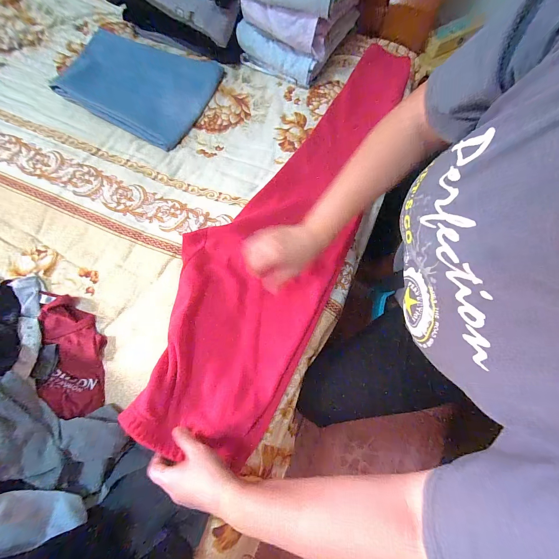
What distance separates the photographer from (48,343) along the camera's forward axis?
0.453 metres

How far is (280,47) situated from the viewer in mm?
612

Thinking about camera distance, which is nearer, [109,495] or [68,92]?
[109,495]

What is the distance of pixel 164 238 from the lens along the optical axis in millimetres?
519

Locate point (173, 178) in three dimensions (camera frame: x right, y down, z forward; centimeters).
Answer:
(-23.0, -21.9, 57.4)

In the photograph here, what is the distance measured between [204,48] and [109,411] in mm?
834

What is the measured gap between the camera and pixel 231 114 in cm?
64.3

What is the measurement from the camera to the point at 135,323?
0.476 m

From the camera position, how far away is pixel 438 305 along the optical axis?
27.0cm

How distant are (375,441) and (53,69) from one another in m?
1.421

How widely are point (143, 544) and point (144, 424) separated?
14.1 centimetres

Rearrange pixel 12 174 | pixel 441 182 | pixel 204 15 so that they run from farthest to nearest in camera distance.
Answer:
pixel 204 15 > pixel 12 174 > pixel 441 182

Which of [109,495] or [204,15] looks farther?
[204,15]

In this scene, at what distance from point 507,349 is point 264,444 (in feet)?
1.170

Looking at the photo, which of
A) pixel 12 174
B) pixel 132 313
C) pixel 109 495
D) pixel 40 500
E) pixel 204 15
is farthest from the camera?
pixel 204 15

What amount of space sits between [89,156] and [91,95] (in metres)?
0.147

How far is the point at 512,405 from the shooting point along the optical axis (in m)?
0.207

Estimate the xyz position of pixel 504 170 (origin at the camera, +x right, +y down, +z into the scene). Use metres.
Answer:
(0.177, -0.086, 0.209)

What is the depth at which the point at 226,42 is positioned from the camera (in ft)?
2.115

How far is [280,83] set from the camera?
66.5 cm

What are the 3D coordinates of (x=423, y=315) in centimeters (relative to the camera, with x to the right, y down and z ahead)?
(15.6, 3.9, 28.6)

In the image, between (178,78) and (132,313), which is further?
(178,78)

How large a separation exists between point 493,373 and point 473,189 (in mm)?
159
